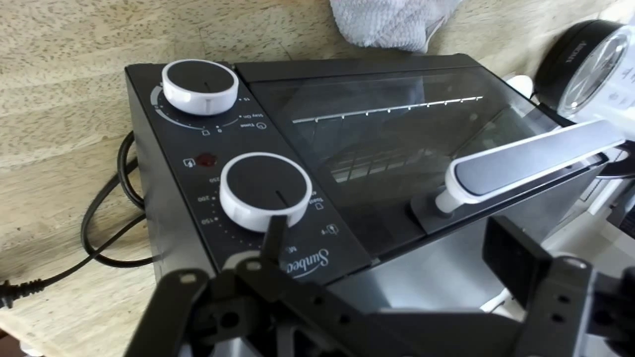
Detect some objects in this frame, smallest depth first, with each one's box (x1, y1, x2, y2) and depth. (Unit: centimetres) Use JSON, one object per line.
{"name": "black toaster oven", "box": [126, 55, 623, 312], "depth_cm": 22.5}
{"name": "black power cord", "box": [0, 131, 153, 308], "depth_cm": 28.2}
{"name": "white cloth", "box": [330, 0, 462, 53], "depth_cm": 34.3}
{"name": "black and white kettle", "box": [535, 20, 635, 178], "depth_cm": 55.4}

